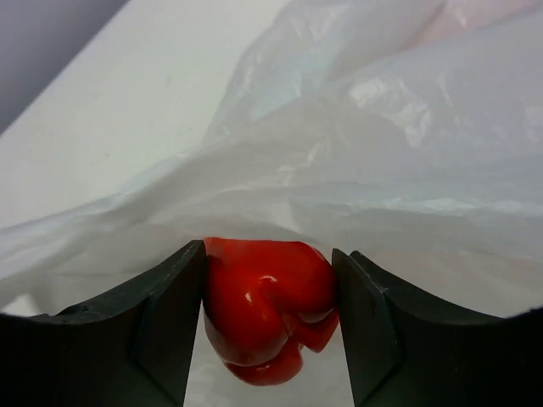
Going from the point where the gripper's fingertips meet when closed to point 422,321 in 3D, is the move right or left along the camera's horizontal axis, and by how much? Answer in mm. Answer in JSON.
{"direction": "right", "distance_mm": 27}

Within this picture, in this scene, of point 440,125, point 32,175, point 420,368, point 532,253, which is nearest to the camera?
point 420,368

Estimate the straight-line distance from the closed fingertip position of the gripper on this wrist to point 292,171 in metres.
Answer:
0.15

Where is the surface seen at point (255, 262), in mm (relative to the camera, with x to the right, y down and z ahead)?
(-5, 23, 126)

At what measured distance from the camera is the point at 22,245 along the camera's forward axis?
327 millimetres

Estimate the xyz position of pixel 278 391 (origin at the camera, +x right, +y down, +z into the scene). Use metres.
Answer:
(0.007, 0.123, 0.215)

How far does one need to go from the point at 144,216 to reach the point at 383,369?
27.1 cm

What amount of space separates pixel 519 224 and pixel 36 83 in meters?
0.64

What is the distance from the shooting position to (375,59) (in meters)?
0.32

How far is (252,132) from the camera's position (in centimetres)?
31.4

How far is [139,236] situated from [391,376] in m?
0.26

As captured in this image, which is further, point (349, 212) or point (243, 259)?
point (349, 212)

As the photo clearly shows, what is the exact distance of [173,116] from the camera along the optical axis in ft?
1.18

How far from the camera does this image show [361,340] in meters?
0.10

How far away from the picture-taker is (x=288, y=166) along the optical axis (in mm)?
294

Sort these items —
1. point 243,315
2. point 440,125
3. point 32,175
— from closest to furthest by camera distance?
point 243,315 → point 440,125 → point 32,175

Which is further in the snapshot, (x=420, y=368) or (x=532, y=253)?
(x=532, y=253)

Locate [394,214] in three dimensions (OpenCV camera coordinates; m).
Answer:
(0.091, 0.009, 0.243)

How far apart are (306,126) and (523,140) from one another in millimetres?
167

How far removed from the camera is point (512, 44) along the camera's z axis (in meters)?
0.29

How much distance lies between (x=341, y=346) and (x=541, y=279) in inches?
5.08

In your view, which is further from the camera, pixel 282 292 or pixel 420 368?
pixel 282 292

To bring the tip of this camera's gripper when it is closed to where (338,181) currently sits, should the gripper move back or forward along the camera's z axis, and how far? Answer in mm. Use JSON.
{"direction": "forward", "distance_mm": 123}

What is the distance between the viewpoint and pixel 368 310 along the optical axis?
0.09m

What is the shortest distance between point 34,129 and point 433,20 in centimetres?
48.3

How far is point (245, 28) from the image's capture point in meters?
0.40

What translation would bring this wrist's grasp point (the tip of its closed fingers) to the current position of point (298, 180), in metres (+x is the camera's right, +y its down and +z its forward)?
(0.025, -0.039, 0.135)
